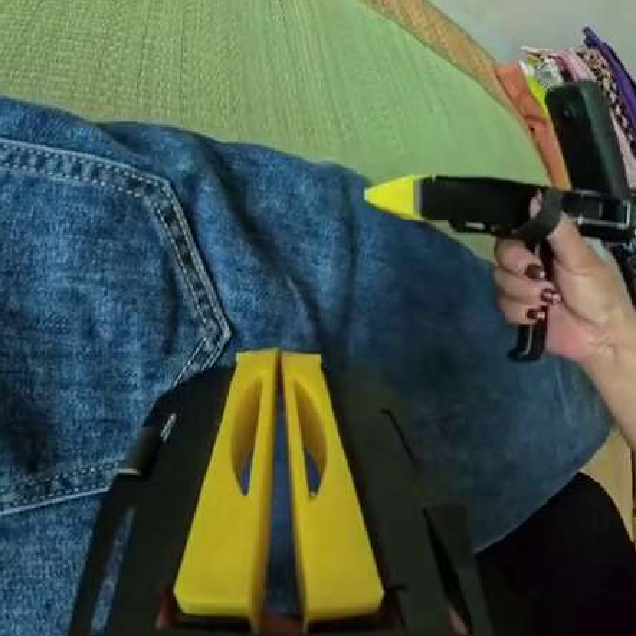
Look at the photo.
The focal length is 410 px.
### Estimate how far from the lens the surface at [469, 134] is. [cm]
88.4 cm

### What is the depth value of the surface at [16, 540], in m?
0.167 m

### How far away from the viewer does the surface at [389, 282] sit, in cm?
39.5 cm

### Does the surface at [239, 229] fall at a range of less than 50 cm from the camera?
Yes

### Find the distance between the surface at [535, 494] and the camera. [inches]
19.7 in

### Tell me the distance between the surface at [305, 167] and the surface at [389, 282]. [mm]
134 mm

